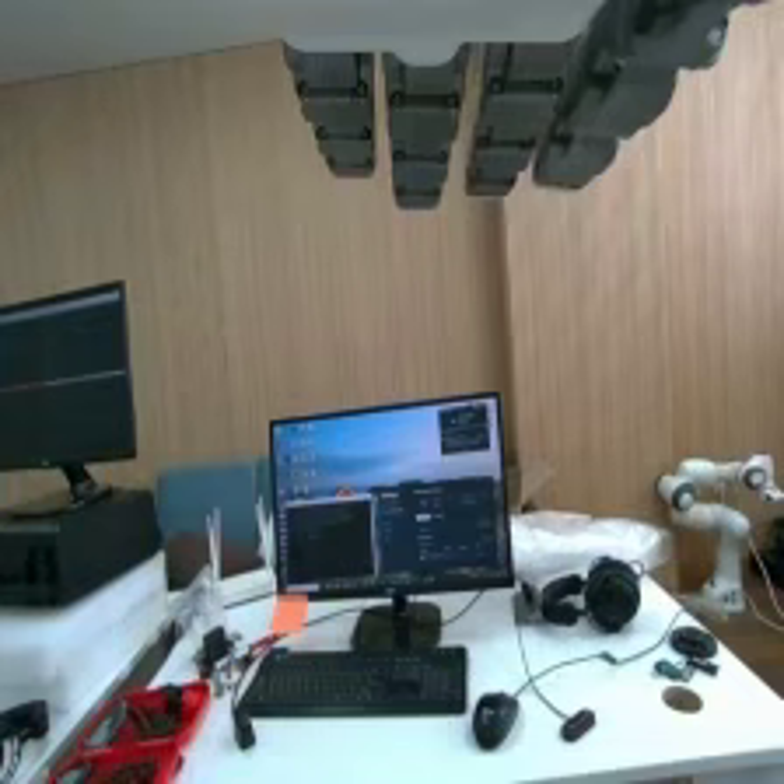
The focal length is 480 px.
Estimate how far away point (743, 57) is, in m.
2.542
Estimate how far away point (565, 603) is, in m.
1.046
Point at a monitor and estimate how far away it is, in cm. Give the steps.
Position in the image: (390, 498)
Edge pixels: (270, 505), (500, 490)
Apparent span = sqrt((500 - 270)**2 + (505 - 490)**2) = 230 px
True span ~ 53.7 cm
Depth = focal length * true span / apparent span = 480 * 53.7 / 230 = 112.1 cm
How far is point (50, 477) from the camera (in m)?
2.871
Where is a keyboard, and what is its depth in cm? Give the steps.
Position in the image: (355, 684)
Edge pixels: (249, 684), (463, 680)
Apparent span = sqrt((463 - 249)**2 + (684 - 680)**2) = 214 px
True span ~ 43.4 cm
Depth = focal length * true span / apparent span = 480 * 43.4 / 214 = 97.3 cm
